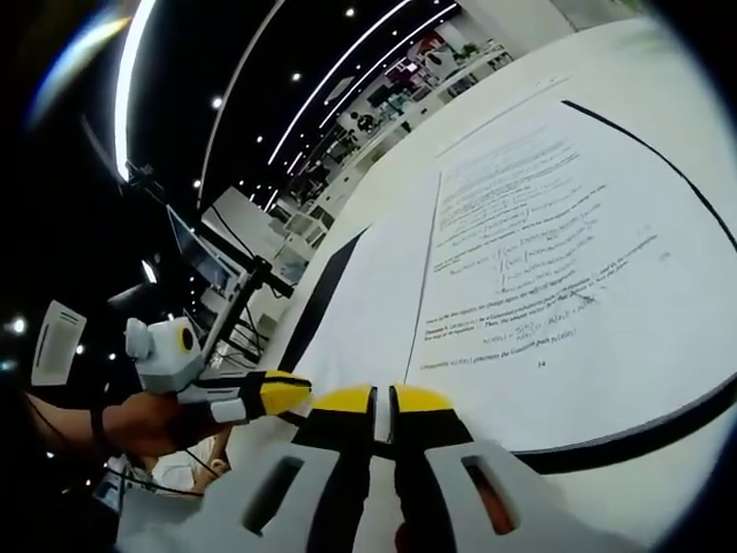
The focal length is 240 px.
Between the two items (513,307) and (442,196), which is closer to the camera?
(513,307)

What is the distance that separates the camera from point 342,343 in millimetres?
220

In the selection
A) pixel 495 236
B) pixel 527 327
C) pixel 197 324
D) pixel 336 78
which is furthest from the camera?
pixel 336 78

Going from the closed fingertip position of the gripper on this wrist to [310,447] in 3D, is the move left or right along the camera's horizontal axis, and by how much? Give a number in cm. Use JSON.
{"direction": "left", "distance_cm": 2.3}

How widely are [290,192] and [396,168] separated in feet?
16.66

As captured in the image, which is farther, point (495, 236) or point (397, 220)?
point (397, 220)

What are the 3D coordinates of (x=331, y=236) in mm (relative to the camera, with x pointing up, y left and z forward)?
(125, 130, 659)

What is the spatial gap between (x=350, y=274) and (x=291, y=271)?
12.510ft

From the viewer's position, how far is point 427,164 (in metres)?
0.39

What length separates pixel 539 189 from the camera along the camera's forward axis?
0.422ft

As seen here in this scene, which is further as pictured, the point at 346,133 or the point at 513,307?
the point at 346,133

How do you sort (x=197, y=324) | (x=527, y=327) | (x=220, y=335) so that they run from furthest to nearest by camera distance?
(x=197, y=324) > (x=220, y=335) > (x=527, y=327)

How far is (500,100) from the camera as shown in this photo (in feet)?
1.05

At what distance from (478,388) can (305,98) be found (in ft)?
18.69

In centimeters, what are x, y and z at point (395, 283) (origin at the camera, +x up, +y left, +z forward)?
(-0.2, -1.5, 21.1)

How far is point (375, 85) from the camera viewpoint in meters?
4.39

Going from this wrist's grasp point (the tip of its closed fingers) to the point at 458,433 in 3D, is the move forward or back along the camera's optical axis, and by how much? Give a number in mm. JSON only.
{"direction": "back", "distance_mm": 58}

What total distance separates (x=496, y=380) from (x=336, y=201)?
2872 millimetres

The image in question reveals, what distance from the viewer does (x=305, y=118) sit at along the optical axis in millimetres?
4633

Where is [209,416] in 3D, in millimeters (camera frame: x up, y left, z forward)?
(-122, 153, 156)

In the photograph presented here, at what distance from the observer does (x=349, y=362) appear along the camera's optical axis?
189 mm

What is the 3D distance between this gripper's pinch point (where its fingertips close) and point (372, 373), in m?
0.03

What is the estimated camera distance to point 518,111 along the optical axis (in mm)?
239

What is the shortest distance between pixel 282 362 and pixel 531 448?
0.36 meters

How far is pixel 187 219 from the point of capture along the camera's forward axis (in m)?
0.40

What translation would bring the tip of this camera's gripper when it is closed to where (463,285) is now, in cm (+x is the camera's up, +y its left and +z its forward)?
(6.0, -4.7, 1.4)

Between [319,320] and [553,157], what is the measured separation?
323 millimetres
